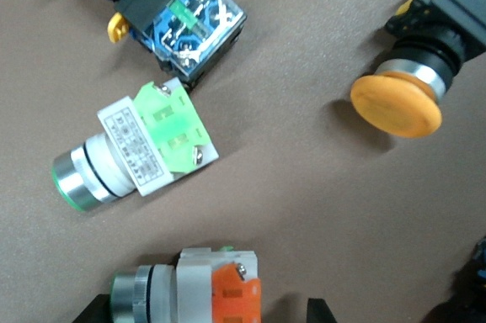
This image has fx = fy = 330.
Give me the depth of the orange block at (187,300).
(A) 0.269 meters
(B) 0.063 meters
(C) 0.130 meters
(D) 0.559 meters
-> C
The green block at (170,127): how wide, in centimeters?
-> 1.9 centimeters
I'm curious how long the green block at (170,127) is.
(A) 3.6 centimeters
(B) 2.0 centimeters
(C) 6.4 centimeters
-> A
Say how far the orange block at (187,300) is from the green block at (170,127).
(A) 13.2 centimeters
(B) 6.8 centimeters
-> B
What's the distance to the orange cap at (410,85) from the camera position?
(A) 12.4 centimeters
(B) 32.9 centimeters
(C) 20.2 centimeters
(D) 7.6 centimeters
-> A
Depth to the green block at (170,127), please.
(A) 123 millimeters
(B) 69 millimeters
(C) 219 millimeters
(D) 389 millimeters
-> A
